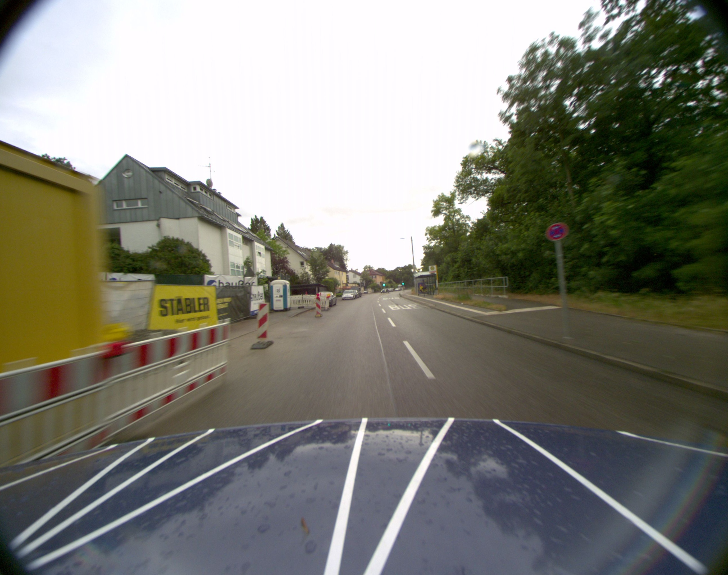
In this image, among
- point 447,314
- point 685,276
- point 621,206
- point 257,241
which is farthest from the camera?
point 257,241

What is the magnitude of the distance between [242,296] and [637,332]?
1533cm

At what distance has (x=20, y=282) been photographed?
2215 mm

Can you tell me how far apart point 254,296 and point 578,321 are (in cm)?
1581

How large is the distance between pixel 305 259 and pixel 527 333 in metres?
48.7

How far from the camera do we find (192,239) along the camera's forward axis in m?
21.4

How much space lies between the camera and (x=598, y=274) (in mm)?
10632

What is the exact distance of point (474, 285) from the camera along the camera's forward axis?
2328 cm

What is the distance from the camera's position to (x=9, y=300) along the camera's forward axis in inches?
84.6

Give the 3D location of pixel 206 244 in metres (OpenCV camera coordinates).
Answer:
(-13.97, -4.06, 22.51)

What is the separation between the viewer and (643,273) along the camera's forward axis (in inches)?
375

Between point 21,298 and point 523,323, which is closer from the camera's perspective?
point 21,298

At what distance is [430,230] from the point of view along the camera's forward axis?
47.0 metres

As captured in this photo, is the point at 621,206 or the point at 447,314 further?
the point at 447,314

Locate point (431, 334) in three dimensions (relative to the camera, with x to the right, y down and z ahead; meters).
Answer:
(2.28, 1.53, 8.82)

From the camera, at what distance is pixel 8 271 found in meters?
2.15

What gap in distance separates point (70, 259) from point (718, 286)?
14.5 meters

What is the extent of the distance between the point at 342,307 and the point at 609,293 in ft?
57.9

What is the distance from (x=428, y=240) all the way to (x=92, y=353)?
4913cm

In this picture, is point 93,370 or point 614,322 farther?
point 614,322

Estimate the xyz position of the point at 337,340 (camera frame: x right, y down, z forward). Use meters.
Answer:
(-0.93, 1.66, 8.51)

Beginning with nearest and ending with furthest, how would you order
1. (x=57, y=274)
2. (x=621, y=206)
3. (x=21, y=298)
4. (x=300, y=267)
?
(x=21, y=298), (x=57, y=274), (x=621, y=206), (x=300, y=267)

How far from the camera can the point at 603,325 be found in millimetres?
7675
